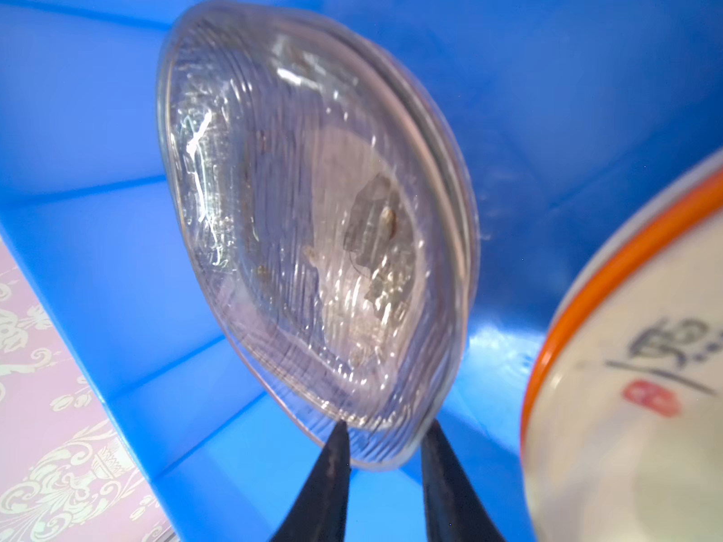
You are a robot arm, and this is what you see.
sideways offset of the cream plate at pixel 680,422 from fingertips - Right 2 inches.
